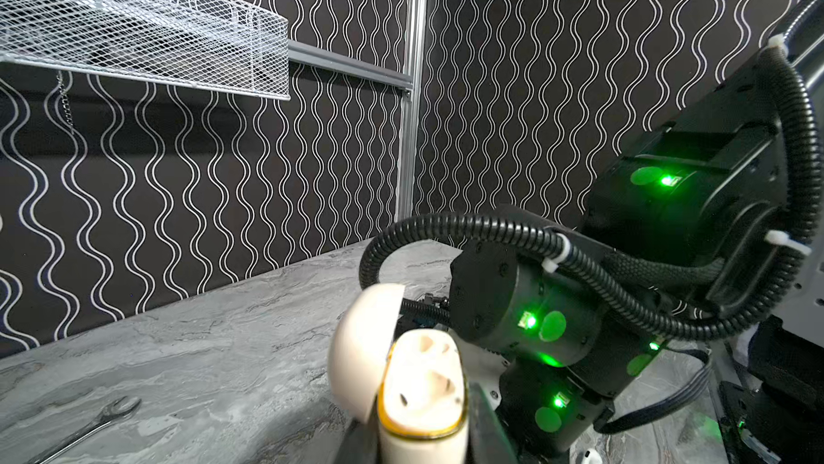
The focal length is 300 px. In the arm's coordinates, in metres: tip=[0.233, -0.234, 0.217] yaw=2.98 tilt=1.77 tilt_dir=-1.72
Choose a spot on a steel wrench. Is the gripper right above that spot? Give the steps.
Steel wrench: at (119, 409)
Where the gripper would land: (425, 404)
Gap right in the picture: about -0.293 m
Gap up in the picture: about 0.181 m
Picture right, in the arm's axes = (cos(yaw), sin(yaw)) = (cos(2.98), sin(2.98)) = (-0.987, 0.161)
Picture up, in the arm's axes = (-sin(yaw), cos(yaw)) = (-0.161, -0.987)
Move = gap right * picture right + gap up * picture up = -0.293 * (-0.987, 0.161) + 0.181 * (-0.161, -0.987) = (0.260, -0.226) m
Target = tip + move = (0.233, -0.234) + (0.260, -0.226) = (0.493, -0.460) m
Length of the move = sqrt(0.260^2 + (-0.226)^2) = 0.344 m
Lined up (within 0.02 m)? 0.344 >= 0.02, so no
